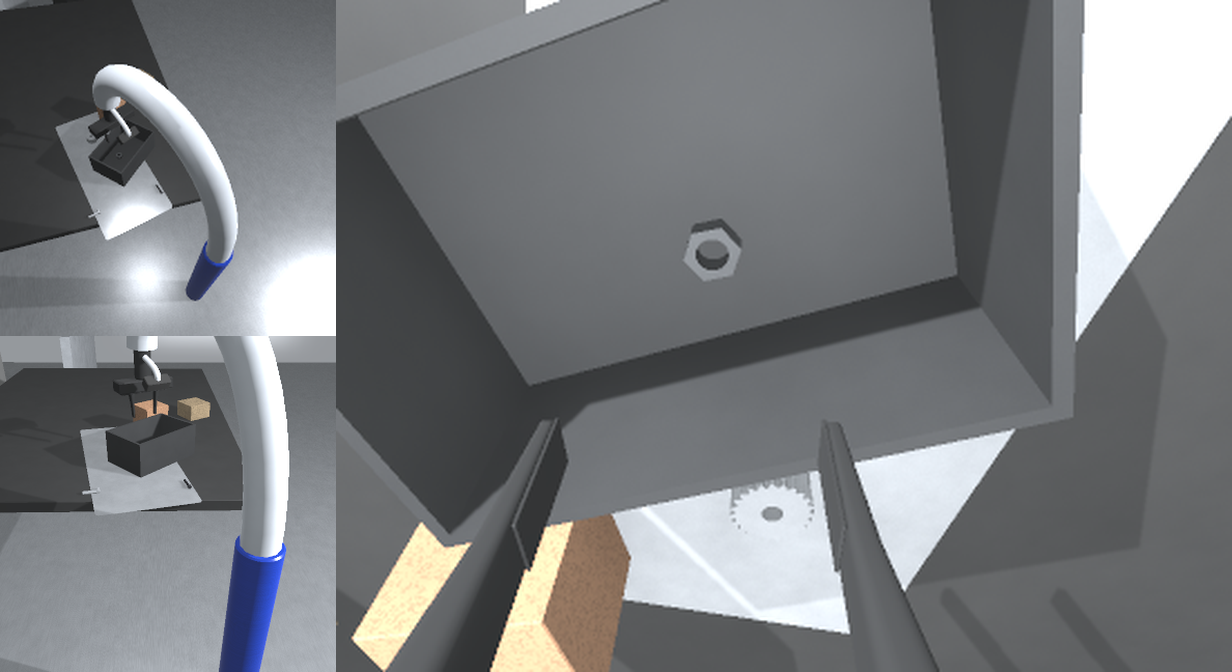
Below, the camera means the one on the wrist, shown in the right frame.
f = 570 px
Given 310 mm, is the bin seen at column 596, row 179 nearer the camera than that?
yes
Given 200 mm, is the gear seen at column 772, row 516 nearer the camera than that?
no
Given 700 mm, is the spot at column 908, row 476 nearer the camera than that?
yes
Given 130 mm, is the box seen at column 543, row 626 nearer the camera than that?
no
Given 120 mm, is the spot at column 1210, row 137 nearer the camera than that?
no
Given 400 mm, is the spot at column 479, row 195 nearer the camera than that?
yes
